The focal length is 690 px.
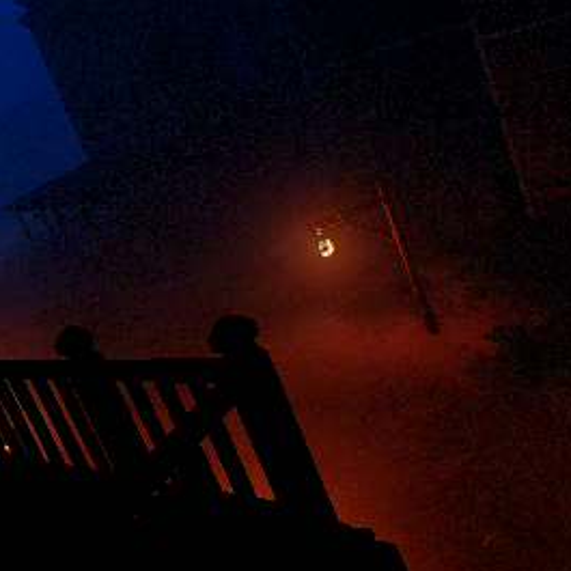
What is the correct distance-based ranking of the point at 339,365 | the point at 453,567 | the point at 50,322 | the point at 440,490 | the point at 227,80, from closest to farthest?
the point at 453,567, the point at 440,490, the point at 339,365, the point at 50,322, the point at 227,80

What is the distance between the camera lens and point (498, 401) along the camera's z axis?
1230 centimetres

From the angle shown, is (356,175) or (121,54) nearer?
(356,175)

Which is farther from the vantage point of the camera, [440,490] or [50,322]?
[50,322]

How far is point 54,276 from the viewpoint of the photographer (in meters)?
32.2

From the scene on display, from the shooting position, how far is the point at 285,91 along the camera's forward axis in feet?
92.0

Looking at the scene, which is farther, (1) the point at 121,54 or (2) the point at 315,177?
(2) the point at 315,177

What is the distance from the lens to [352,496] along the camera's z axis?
1122 centimetres

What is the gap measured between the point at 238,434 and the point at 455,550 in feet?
16.9

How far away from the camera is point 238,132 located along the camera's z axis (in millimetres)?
26739

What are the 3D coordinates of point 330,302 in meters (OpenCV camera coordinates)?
(1.05, 0.38, 18.21)

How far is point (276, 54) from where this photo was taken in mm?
26379

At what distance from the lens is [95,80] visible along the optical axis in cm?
2925

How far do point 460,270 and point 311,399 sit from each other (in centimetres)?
544

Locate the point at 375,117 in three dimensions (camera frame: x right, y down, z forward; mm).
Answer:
(2580, -5053, 21269)

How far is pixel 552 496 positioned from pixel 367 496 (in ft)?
8.03

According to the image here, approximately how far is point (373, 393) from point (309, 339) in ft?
10.5

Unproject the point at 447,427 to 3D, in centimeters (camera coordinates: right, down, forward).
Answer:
(247, 223, 1209)

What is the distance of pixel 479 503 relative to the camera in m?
10.4

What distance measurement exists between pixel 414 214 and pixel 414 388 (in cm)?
974

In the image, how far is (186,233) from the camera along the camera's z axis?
87.8ft

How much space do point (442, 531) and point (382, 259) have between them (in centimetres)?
1040

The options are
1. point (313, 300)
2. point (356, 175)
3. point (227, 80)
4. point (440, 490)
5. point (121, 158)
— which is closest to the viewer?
point (440, 490)
